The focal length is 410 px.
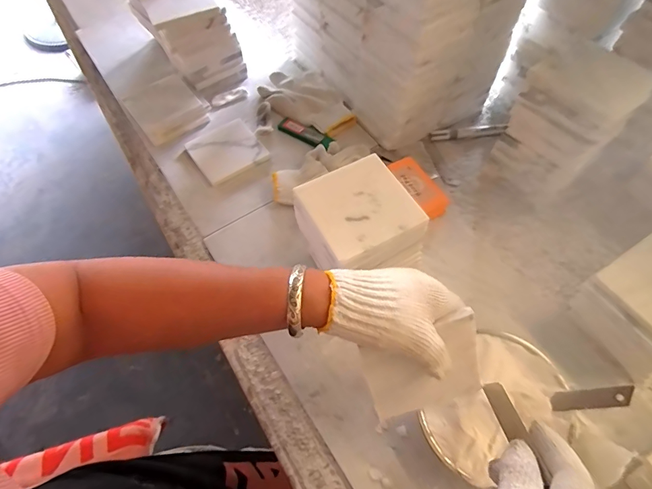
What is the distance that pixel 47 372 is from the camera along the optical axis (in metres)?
0.305

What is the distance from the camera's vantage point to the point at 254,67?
2.521ft

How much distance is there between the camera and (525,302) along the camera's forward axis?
513 millimetres

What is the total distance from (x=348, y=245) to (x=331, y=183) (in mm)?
80

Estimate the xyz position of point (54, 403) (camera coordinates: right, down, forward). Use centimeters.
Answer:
(-86.5, 50.7, 130.6)

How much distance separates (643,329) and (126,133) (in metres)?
0.780

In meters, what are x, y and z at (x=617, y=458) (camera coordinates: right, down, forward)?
(0.248, 0.182, 0.349)

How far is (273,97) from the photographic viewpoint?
0.688 metres

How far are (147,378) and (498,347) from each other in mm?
1229

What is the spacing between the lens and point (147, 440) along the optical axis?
0.609m

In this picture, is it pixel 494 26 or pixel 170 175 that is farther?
pixel 170 175

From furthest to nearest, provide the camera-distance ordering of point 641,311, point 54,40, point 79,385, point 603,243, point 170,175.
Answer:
point 54,40 > point 79,385 > point 170,175 > point 603,243 > point 641,311

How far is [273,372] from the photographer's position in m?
0.473

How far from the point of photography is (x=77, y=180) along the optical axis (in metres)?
1.730

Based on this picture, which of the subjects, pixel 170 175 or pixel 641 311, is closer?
pixel 641 311

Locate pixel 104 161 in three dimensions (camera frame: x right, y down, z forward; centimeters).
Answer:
(-96.4, -35.9, 178.3)

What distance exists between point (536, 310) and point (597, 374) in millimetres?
91

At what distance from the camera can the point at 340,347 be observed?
47.6 cm

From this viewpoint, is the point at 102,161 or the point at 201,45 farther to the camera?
the point at 102,161

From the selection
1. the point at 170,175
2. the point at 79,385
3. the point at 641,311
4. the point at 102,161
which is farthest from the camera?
the point at 102,161

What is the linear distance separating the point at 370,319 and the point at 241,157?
0.416 meters

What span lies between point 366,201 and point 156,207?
362 millimetres

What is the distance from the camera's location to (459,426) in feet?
1.277
